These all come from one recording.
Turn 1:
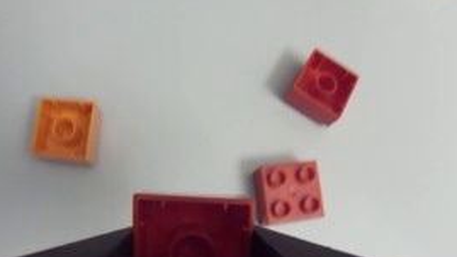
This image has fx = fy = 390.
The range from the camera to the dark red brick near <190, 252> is 9.9 centimetres.
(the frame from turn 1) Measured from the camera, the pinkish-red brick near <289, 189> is 19.9 centimetres away.
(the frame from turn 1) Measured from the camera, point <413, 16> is 26.9 centimetres away.
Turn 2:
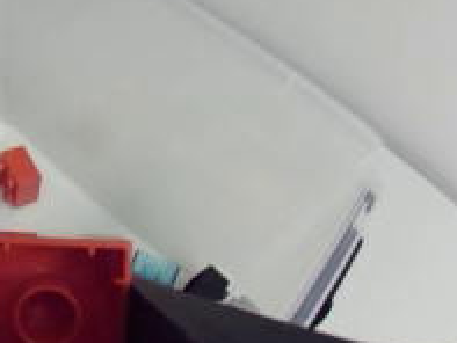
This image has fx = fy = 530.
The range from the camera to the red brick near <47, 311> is 9.7 centimetres.
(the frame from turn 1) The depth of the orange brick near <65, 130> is 19.5 centimetres.
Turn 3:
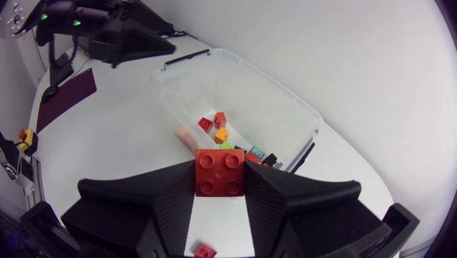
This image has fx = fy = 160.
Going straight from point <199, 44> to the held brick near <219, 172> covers 78.8 centimetres.
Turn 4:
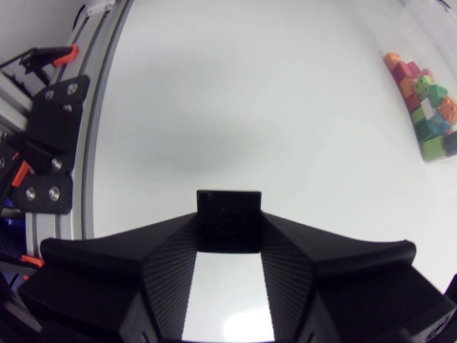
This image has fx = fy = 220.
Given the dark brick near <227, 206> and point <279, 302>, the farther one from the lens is the dark brick near <227, 206>.
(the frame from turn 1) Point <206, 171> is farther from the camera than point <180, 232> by 11.4 centimetres.
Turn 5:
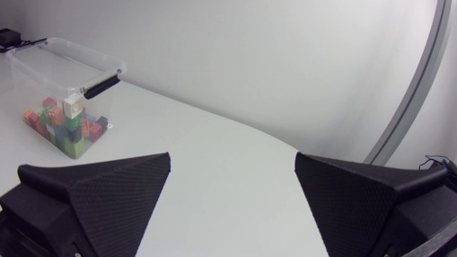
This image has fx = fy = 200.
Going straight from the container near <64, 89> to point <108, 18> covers 52.5 centimetres.
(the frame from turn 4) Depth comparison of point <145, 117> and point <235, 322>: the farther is point <145, 117>.
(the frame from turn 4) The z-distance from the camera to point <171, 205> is 20.9 centimetres.
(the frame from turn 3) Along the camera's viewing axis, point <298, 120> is 27.7 centimetres out.
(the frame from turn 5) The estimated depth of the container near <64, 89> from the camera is 22.9 centimetres.
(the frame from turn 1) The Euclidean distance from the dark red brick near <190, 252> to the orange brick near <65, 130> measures 12.8 centimetres.
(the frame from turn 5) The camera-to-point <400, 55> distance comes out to 55.8 centimetres.
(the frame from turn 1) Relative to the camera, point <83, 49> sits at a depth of 22.4 centimetres.
